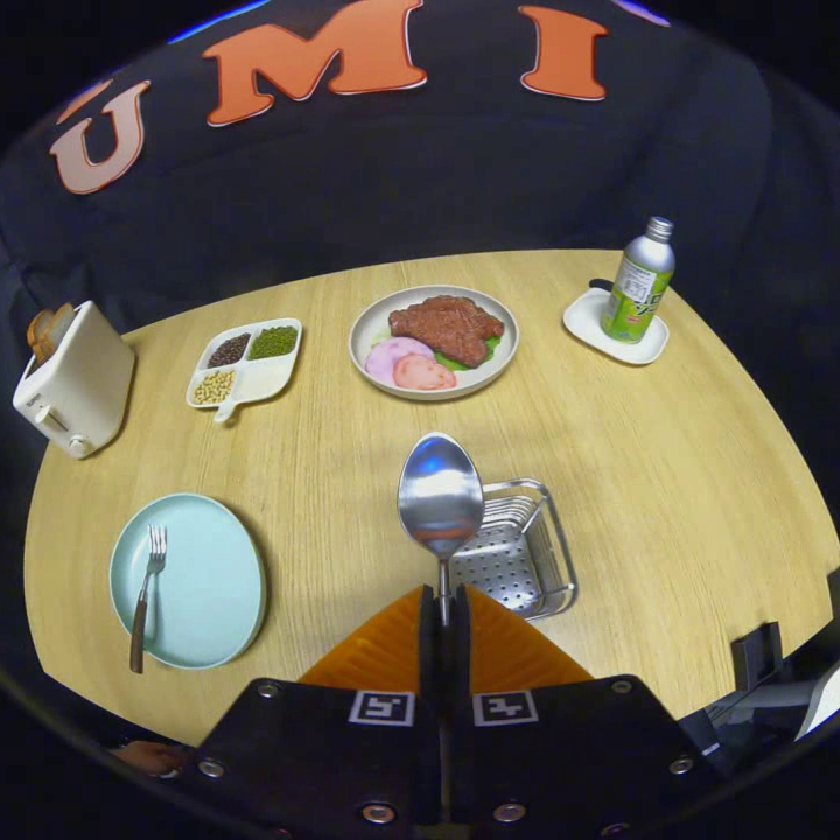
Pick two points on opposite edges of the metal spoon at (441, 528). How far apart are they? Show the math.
True span ≈ 3.3 cm
Endpoints: (399, 515), (471, 538)
Span in pixels = √((471 − 399)² + (538 − 515)²) = 76 px
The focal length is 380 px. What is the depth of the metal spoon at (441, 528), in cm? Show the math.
Distance = focal length × true span / span in pixels = 380 × 3.3 / 76 = 16.5 cm
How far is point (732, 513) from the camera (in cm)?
31.3
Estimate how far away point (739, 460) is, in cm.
34.8
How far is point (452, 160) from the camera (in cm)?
47.9
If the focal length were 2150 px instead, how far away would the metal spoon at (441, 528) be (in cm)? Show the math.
Distance = focal length × true span / span in pixels = 2150 × 3.3 / 76 = 93.4 cm
